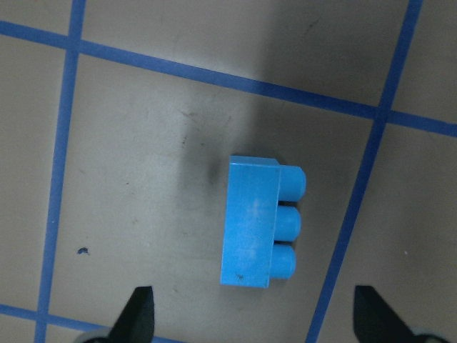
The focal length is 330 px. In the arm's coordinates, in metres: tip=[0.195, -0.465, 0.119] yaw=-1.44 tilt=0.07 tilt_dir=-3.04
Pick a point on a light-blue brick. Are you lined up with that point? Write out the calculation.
Light-blue brick: pixel (260, 221)
Spot straight below the gripper: (248, 230)
Error right in the picture ≈ 0.009 m
Error up in the picture ≈ 0.007 m
Picture right, in the arm's axes = (cos(yaw), sin(yaw)) = (cos(-1.44), sin(-1.44)) = (0.130, -0.991)
Picture up, in the arm's axes = (-sin(yaw), cos(yaw)) = (0.991, 0.130)
Move = error right × picture right + error up × picture up = 0.009 × (0.130, -0.991) + 0.007 × (0.991, 0.130) = (0.008, -0.008) m
Target = tip + move = (0.195, -0.465) + (0.008, -0.008) = (0.203, -0.473) m
Distance to move = √(0.008² + (-0.008)²) = 0.011 m
Lined up (within 0.02 m)? 0.011 < 0.02, so yes
